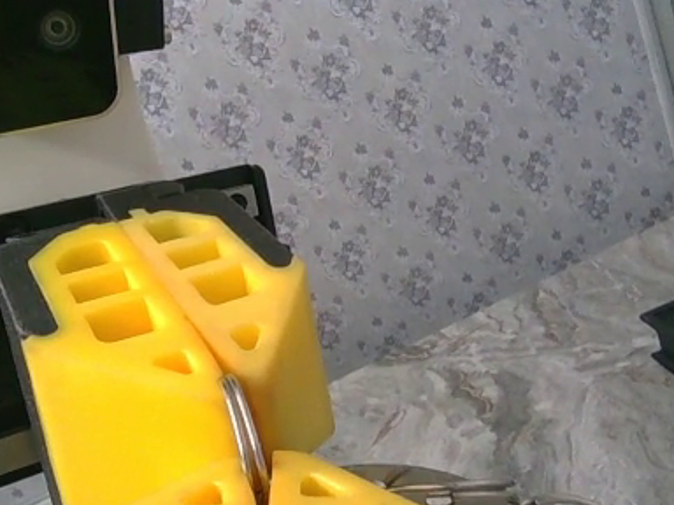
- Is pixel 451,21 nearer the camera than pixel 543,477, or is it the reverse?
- pixel 543,477
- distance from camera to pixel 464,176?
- approx. 784 mm
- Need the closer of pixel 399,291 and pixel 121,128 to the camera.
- pixel 121,128
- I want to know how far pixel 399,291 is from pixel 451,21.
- approx. 301 mm
